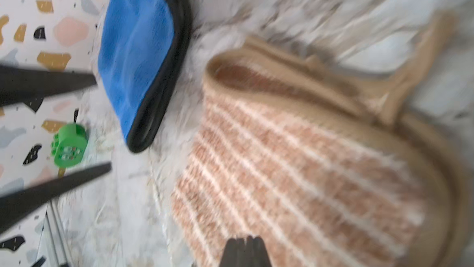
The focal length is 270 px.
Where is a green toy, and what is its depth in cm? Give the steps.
Pixel: (69, 144)
Edges: (61, 167), (76, 124)
Size in the image = √((76 - 61)² + (167 - 124)²) = 46 px
Physical size ≈ 6.9 cm
Depth = focal length × physical size / size in the image = 270 × 6.9 / 46 = 40.5 cm
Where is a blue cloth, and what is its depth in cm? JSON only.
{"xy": [136, 40], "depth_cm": 28.9}
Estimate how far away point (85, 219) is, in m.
0.385
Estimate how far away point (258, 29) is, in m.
0.187
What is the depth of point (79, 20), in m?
0.560
